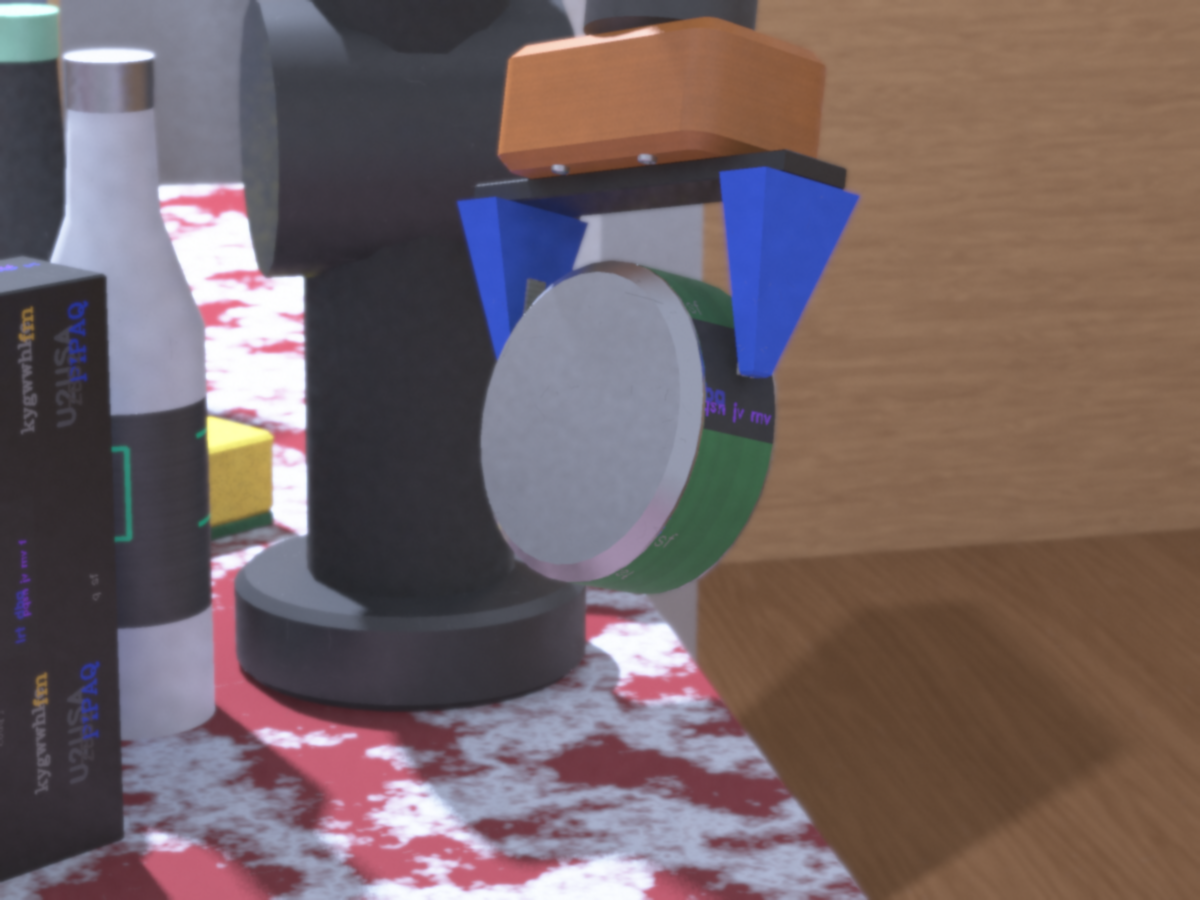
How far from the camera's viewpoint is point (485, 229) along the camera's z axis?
0.879 m

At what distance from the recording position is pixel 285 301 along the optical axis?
5.917 ft

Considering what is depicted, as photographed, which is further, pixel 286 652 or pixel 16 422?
pixel 286 652

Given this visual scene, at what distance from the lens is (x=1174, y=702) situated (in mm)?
3804

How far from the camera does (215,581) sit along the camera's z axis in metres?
1.284

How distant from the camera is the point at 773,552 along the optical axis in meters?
4.363

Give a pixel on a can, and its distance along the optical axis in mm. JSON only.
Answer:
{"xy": [626, 430], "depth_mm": 820}

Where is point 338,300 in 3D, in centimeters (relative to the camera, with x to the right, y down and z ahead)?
(-9.2, -5.2, 112.7)

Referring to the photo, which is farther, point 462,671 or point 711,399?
point 462,671

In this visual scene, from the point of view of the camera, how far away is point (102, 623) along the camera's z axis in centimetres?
99.0

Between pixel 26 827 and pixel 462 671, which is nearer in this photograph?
pixel 26 827

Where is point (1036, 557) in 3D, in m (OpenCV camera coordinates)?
(0.595, 0.147, 4.384)

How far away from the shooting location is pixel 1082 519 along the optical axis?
4.478 m

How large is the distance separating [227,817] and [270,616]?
123 mm

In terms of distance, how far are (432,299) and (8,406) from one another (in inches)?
8.34

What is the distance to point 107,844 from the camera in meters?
1.008

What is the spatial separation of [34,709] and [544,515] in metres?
0.218

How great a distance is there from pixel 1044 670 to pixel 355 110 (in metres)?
2.919
